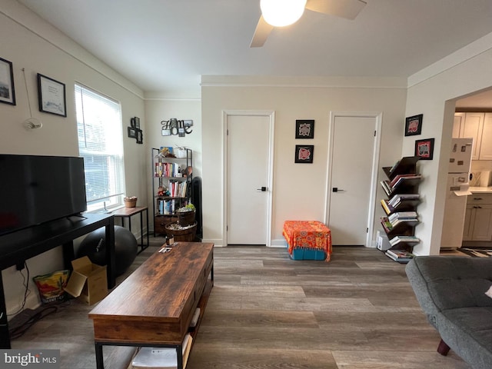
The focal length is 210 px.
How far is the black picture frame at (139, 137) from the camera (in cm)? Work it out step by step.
Endpoints: (139, 128), (139, 144)
Actual size ≈ 26.1 cm
Size in pixels = 144 − 128 = 16 px
Depth = focal length × actual size / size in pixels = 210 × 26.1 / 16 = 342.6 cm
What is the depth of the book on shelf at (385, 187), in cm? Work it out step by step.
Endpoints: (382, 180), (389, 195)
Actual size ≈ 24.4 cm
Size in pixels = √((389 − 382)² + (195 − 180)²) = 17 px
Depth = focal length × actual size / size in pixels = 210 × 24.4 / 17 = 301.4 cm
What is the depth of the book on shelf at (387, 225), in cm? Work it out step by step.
Endpoints: (381, 217), (389, 232)
Actual size ≈ 25.6 cm
Size in pixels = √((389 − 381)² + (232 − 217)²) = 17 px
Depth = focal length × actual size / size in pixels = 210 × 25.6 / 17 = 316.2 cm
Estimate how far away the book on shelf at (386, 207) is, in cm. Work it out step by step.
Endpoints: (382, 199), (388, 215)
Actual size ≈ 25.1 cm
Size in pixels = √((388 − 382)² + (215 − 199)²) = 17 px
Depth = focal length × actual size / size in pixels = 210 × 25.1 / 17 = 310.1 cm
